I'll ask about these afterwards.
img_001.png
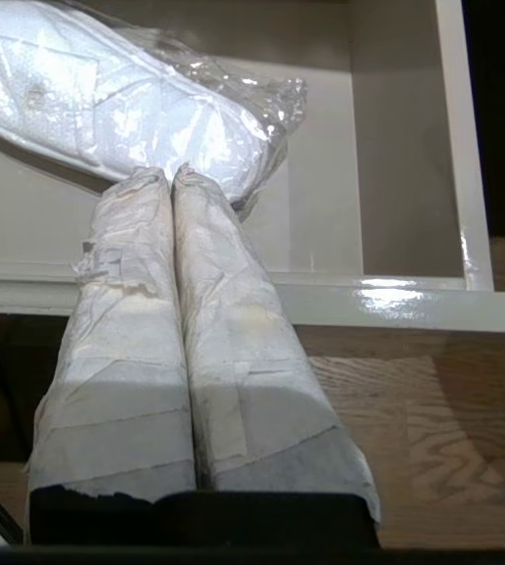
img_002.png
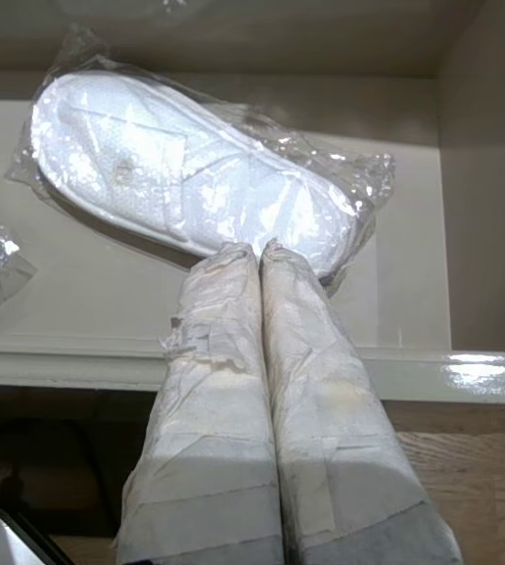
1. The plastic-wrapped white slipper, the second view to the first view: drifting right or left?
Left.
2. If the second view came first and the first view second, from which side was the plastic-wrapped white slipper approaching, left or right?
Right.
